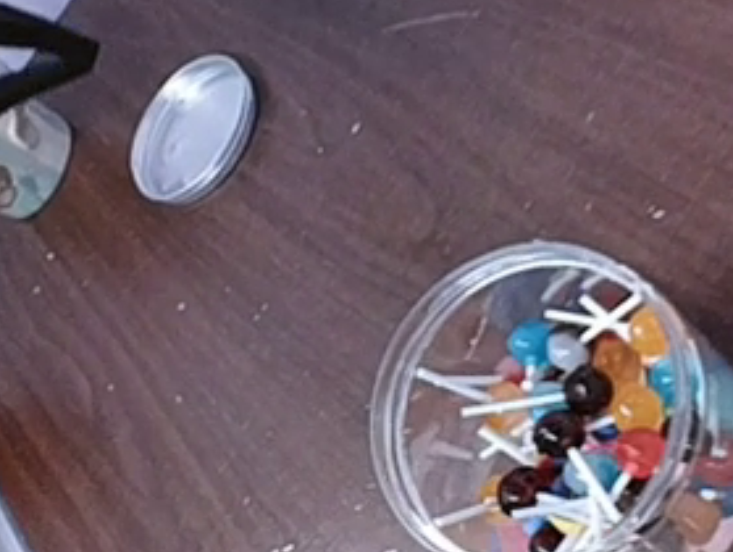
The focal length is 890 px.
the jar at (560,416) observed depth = 9.2in
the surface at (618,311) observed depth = 9.1in
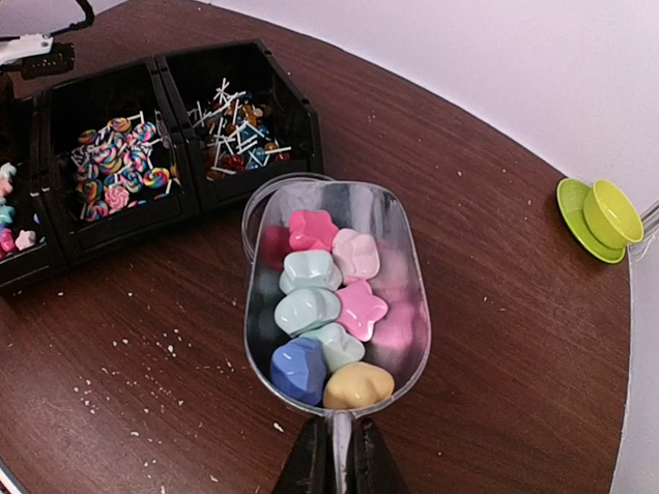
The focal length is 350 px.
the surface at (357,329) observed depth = 4.6in
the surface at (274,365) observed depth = 3.9in
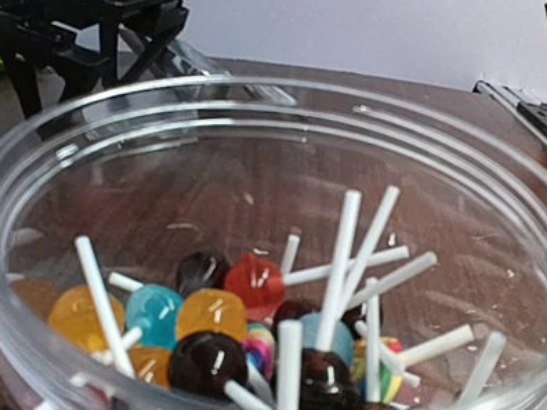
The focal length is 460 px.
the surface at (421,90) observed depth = 20.6in
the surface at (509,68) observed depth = 22.9in
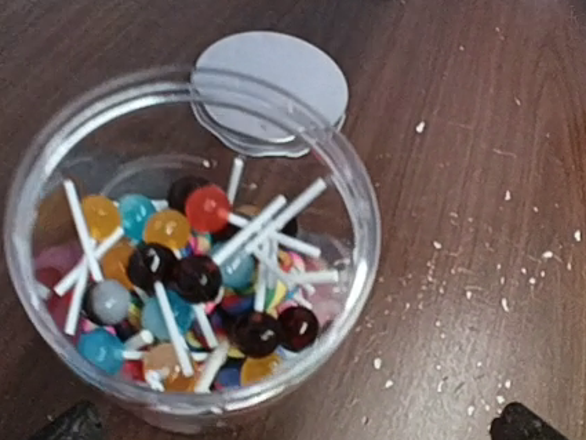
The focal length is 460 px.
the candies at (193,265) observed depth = 4.8in
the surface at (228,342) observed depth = 5.2in
